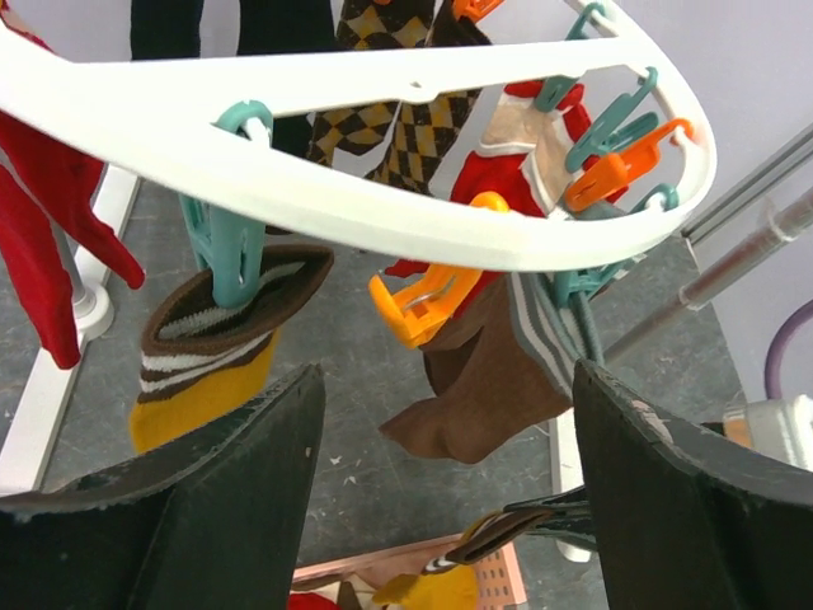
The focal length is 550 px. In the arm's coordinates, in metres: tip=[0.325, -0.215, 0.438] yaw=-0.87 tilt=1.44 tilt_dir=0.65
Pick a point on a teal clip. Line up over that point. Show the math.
Teal clip: at (226, 235)
Going straight down, the gripper lands at: (276, 559)
Gap right in the picture ~ -0.063 m
Gap up in the picture ~ 0.031 m
Picture right, in the arm's axes = (cos(yaw), sin(yaw)) = (cos(-0.87), sin(-0.87)) = (0.645, -0.764)
Picture up, in the arm's axes = (-sin(yaw), cos(yaw)) = (0.764, 0.645)
Move = gap right * picture right + gap up * picture up = -0.063 * (0.645, -0.764) + 0.031 * (0.764, 0.645) = (-0.017, 0.068) m
New position = tip + move = (0.325, -0.215) + (-0.017, 0.068) = (0.308, -0.147) m
Length of the move = sqrt((-0.017)**2 + 0.068**2) = 0.070 m
Lined up to begin with (within 0.02 m)? 0.070 >= 0.02, so no
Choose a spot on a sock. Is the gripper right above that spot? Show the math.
Sock: at (208, 343)
Going straight down, the gripper lands at: (276, 559)
Gap right in the picture ~ -0.064 m
Gap up in the picture ~ 0.019 m
Picture right, in the arm's axes = (cos(yaw), sin(yaw)) = (cos(-0.87), sin(-0.87)) = (0.645, -0.764)
Picture up, in the arm's axes = (-sin(yaw), cos(yaw)) = (0.764, 0.645)
Move = gap right * picture right + gap up * picture up = -0.064 * (0.645, -0.764) + 0.019 * (0.764, 0.645) = (-0.027, 0.061) m
New position = tip + move = (0.325, -0.215) + (-0.027, 0.061) = (0.298, -0.154) m
Length of the move = sqrt((-0.027)**2 + 0.061**2) = 0.067 m
Lined up (within 0.02 m)? 0.067 >= 0.02, so no
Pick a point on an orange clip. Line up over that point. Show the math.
Orange clip: at (623, 165)
Going straight down, the gripper lands at: (276, 559)
Gap right in the picture ~ 0.090 m
Gap up in the picture ~ 0.124 m
Picture right, in the arm's axes = (cos(yaw), sin(yaw)) = (cos(-0.87), sin(-0.87)) = (0.645, -0.764)
Picture up, in the arm's axes = (-sin(yaw), cos(yaw)) = (0.764, 0.645)
Move = gap right * picture right + gap up * picture up = 0.090 * (0.645, -0.764) + 0.124 * (0.764, 0.645) = (0.153, 0.011) m
New position = tip + move = (0.325, -0.215) + (0.153, 0.011) = (0.478, -0.204) m
Length of the move = sqrt(0.153**2 + 0.011**2) = 0.153 m
Lined up to begin with (within 0.02 m)? 0.153 >= 0.02, so no
